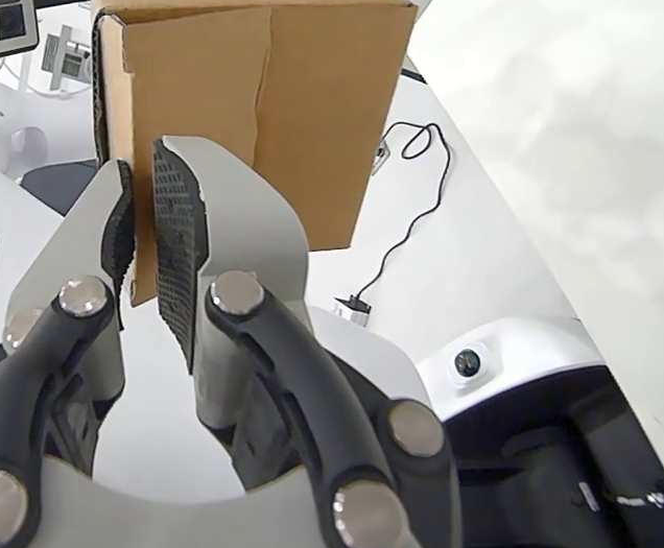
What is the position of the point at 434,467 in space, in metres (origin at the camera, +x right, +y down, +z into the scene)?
(0.013, 0.027, 0.082)

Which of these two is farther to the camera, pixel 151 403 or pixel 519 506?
pixel 519 506

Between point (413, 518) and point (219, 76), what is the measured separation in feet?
0.35

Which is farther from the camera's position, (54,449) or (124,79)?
(124,79)

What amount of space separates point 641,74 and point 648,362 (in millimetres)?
231

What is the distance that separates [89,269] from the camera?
9.0cm

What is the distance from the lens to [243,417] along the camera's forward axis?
96 millimetres

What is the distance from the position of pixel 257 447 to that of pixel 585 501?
3.205 feet

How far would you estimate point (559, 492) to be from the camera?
949 millimetres

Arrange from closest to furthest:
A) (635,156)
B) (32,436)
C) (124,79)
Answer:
(32,436)
(124,79)
(635,156)

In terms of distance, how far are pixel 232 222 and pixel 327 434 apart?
4.3cm

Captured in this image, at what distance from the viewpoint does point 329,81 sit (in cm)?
14.7

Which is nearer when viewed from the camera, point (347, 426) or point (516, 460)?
point (347, 426)

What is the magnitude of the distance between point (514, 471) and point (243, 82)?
3.210 ft

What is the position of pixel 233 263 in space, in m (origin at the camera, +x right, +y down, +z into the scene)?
(-0.019, -0.002, 0.097)

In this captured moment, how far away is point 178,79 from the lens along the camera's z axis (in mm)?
122

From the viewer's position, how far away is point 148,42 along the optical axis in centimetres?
11.5

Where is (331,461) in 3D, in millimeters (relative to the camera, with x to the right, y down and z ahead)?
(-1, 24, 72)

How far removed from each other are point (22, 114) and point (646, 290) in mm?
585

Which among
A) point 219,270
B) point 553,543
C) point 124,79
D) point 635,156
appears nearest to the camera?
point 219,270

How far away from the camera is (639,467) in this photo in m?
0.88

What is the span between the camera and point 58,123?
0.50 metres

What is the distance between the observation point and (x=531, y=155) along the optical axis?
0.55m
